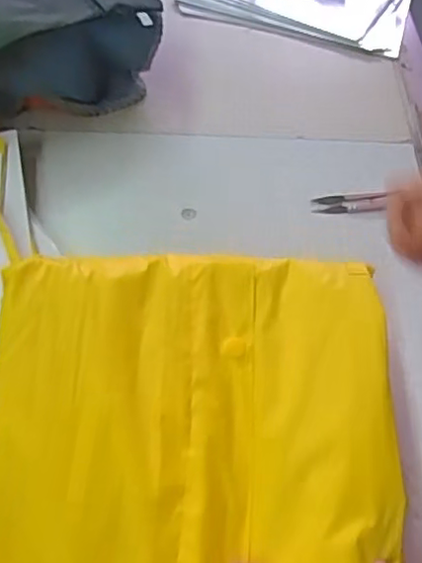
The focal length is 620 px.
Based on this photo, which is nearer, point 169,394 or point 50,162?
point 169,394

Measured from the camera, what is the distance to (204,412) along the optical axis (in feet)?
1.246

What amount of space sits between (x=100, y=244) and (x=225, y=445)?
27.4 cm

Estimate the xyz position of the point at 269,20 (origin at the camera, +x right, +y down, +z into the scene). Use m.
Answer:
(0.079, -0.348, 0.797)

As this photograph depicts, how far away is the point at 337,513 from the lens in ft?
1.159

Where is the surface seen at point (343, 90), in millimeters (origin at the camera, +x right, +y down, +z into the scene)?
(184, -264, 820)

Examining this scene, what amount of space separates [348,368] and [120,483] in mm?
152

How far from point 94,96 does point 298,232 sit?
270 mm

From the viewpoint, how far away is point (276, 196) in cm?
67.6

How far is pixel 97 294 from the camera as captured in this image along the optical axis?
39.6 cm

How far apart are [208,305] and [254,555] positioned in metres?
0.151

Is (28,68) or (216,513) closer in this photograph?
(216,513)

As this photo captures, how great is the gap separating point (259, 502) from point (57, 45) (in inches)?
18.15

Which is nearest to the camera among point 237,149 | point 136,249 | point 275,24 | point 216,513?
point 216,513

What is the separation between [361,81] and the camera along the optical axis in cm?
80.4

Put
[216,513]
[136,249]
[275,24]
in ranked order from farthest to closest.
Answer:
[275,24]
[136,249]
[216,513]

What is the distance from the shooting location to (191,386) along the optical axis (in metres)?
0.386

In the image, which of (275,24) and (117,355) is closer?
(117,355)

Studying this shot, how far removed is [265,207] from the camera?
0.677 metres

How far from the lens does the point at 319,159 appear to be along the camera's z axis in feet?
2.191

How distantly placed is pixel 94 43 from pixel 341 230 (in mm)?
305

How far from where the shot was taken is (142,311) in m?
0.398

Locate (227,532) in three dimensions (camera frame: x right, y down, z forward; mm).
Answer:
(11, 138, 353)
